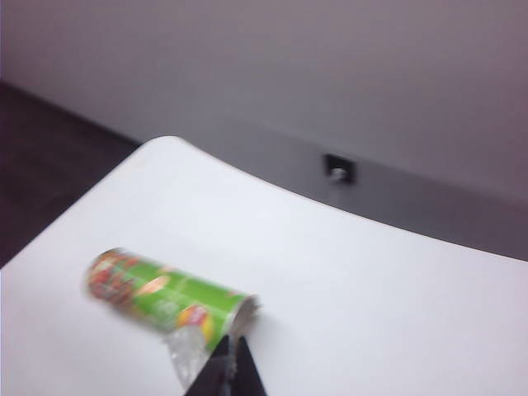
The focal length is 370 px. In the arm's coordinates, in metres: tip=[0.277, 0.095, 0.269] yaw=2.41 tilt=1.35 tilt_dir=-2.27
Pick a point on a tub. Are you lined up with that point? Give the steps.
Tub: at (166, 292)
Where the gripper would land if it went straight down: below the image
Gap right in the image ≈ -0.154 m
Gap up in the image ≈ 0.183 m
Image right, in the arm's axes = (cos(yaw), sin(yaw)) = (cos(2.41), sin(2.41)) = (-0.744, 0.668)
Image up, in the arm's axes = (-sin(yaw), cos(yaw)) = (-0.668, -0.744)
Move = gap right × image right + gap up × image up = -0.154 × (-0.744, 0.668) + 0.183 × (-0.668, -0.744) = (-0.008, -0.239) m
Target = tip + move = (0.277, 0.095) + (-0.008, -0.239) = (0.269, -0.144) m
Distance to move = √((-0.008)² + (-0.239)²) = 0.239 m
Lined up (within 0.02 m)? 0.239 ≥ 0.02, so no
